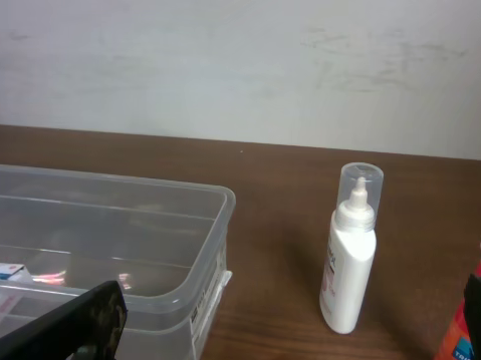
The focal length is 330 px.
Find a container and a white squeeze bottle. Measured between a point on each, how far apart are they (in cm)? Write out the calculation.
Container: pixel (95, 229), depth ≈ 32.4 cm
White squeeze bottle: pixel (351, 237), depth ≈ 23.6 cm
Offset in the image plane ≈ 23.7 cm
Depth offset = 32.4 − 23.6 = 8.8 cm
Distance = √(offset in the image plane² + depth offset²) = √(23.7² + 8.8²) = 25.3 cm
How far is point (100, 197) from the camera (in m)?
0.303
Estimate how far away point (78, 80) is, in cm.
61.1
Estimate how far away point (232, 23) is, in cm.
53.8
